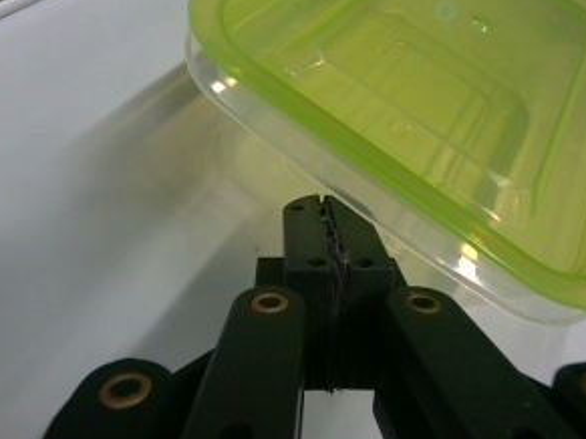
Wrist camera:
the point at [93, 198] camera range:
4.6 in
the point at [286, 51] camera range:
7.0 in
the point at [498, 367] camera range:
2.3 in
